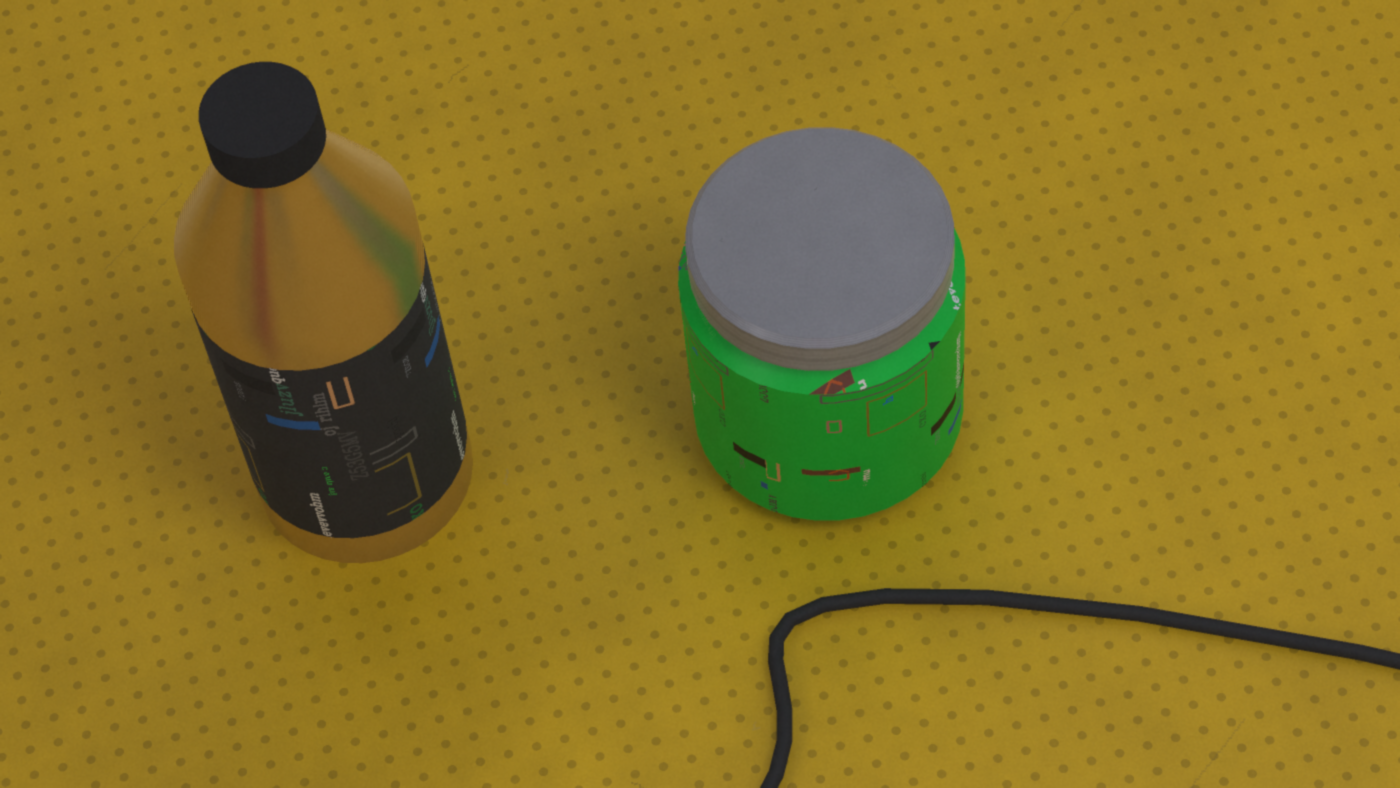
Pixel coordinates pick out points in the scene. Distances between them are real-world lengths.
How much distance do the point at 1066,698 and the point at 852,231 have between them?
0.476 feet

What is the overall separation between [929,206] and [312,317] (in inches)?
6.72

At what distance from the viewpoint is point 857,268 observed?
845mm

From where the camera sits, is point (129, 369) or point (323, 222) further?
point (129, 369)

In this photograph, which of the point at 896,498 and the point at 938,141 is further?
the point at 938,141

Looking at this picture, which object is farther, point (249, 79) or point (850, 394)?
point (850, 394)

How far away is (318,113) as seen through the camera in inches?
30.88

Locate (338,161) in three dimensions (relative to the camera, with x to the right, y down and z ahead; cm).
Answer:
(-9.2, -5.9, 80.4)

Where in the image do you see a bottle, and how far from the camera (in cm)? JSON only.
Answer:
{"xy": [321, 323], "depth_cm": 81.2}

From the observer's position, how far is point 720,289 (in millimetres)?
845

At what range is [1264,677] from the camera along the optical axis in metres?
0.878

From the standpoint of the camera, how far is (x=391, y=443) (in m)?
0.869

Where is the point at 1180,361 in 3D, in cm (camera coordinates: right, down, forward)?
(14.3, -1.0, 93.5)

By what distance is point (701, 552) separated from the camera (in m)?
0.911

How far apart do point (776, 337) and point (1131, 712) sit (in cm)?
14.9

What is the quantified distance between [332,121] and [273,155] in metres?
0.227

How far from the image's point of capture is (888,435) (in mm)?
874

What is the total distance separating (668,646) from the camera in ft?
2.937
